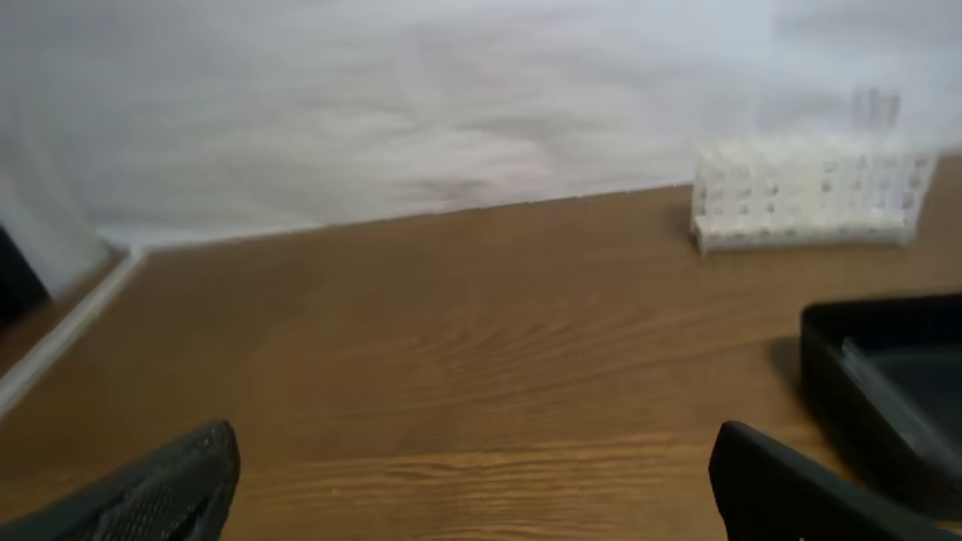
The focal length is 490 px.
Which half of the frame is the better place to drop a tool that must not touch the white perforated rack near (789, 190), left or right?
=> left
If I flick the white perforated rack near (789, 190) sideways toward whichever left-or-right border of the image is closest, does it go left or right?
=> right
